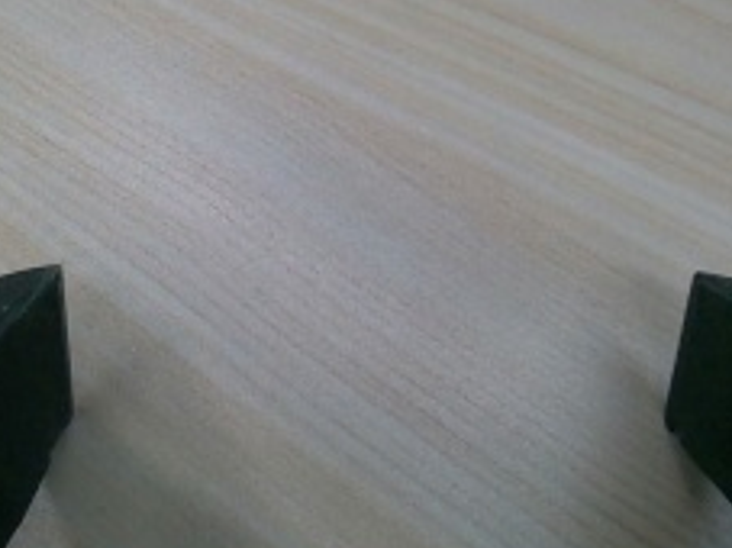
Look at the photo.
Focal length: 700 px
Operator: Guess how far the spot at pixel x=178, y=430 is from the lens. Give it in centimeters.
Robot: 9.8 centimeters
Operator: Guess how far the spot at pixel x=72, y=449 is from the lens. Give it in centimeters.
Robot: 9.6 centimeters
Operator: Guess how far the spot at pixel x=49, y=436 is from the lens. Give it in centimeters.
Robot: 8.6 centimeters
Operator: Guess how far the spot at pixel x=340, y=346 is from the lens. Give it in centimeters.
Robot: 10.6 centimeters
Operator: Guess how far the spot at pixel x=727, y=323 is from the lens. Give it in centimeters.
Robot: 8.2 centimeters
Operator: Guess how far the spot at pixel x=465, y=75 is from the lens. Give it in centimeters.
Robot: 13.2 centimeters
